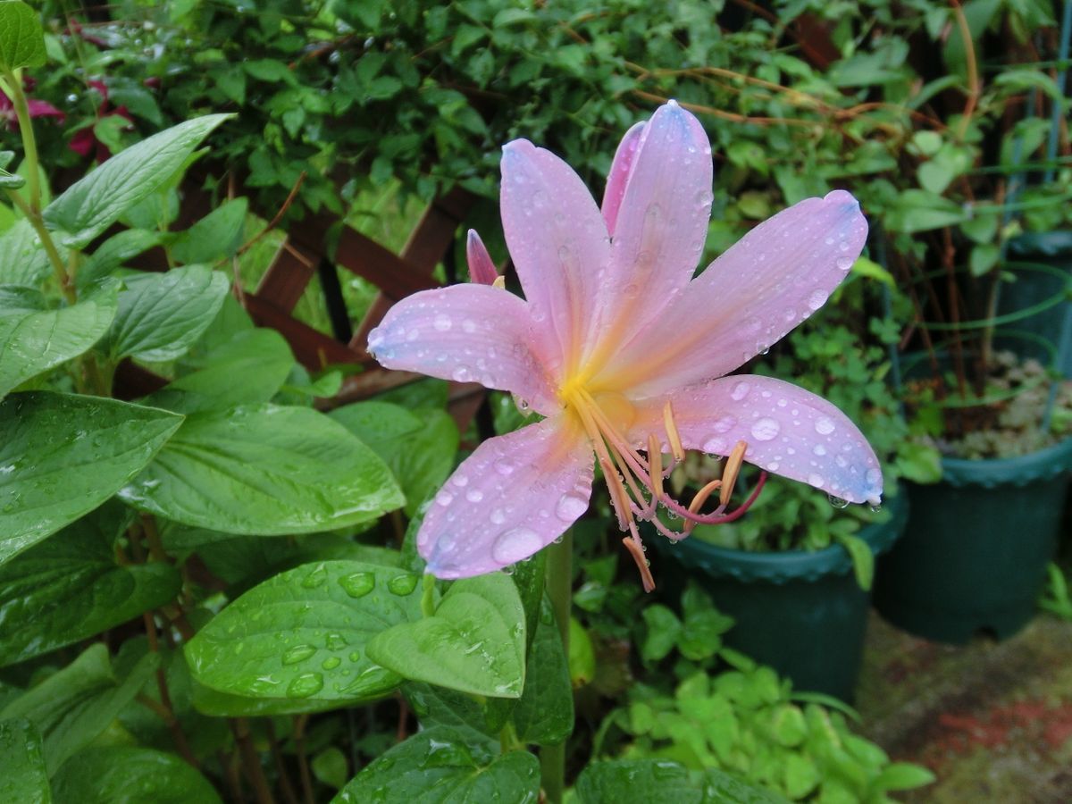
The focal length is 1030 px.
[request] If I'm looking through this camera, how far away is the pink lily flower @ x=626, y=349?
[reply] 7.5 in.
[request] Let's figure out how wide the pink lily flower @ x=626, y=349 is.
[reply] 3.7 in.
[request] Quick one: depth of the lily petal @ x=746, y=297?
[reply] 7.2 in.
